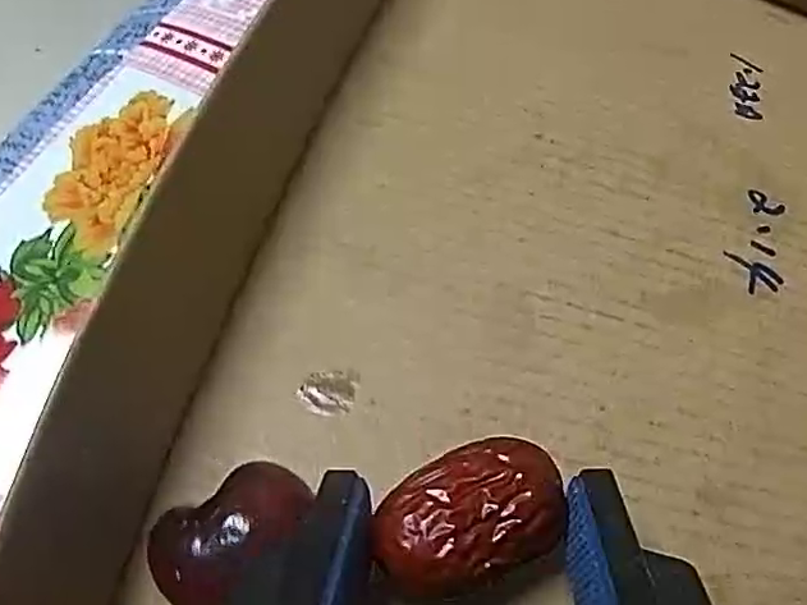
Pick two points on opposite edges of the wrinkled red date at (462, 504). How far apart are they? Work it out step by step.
Physical span ≈ 2.2 cm
Endpoints: (442, 454), (494, 582)
Span in the image = √((494 - 442)² + (582 - 454)²) = 138 px
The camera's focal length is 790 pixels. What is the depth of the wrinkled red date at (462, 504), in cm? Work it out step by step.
Depth = focal length × physical span / span in the image = 790 × 2.2 / 138 = 12.6 cm
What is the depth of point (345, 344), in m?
0.151
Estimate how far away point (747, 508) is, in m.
0.142
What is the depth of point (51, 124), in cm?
17.8
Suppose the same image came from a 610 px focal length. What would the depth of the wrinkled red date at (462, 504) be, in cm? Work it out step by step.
Depth = focal length × physical span / span in the image = 610 × 2.2 / 138 = 9.7 cm
